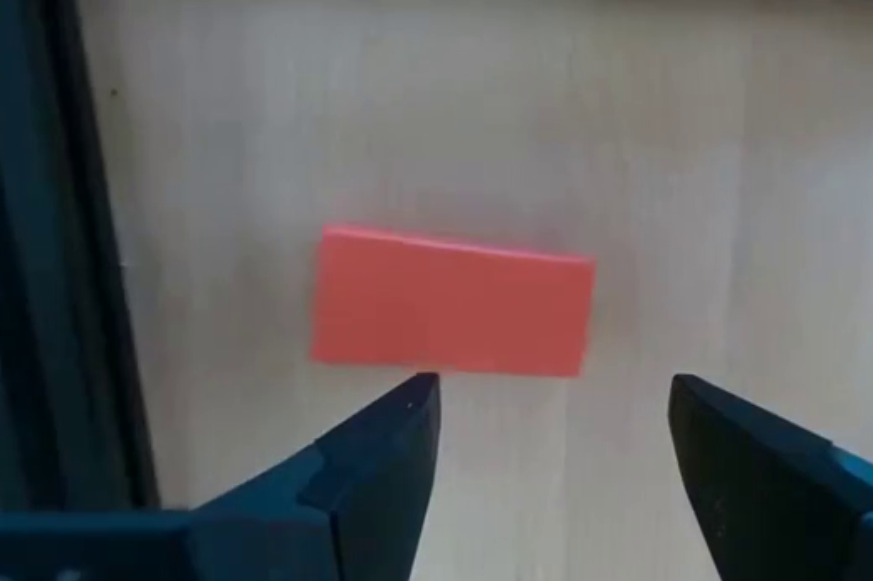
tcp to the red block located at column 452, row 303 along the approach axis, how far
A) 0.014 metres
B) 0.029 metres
A

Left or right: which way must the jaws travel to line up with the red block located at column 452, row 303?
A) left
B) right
A

